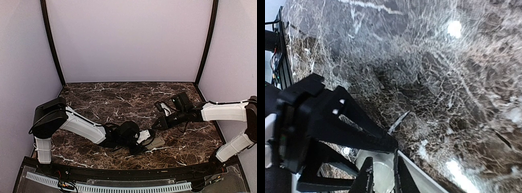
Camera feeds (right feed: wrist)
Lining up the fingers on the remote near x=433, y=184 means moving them 4 centimetres right and 5 centimetres down.
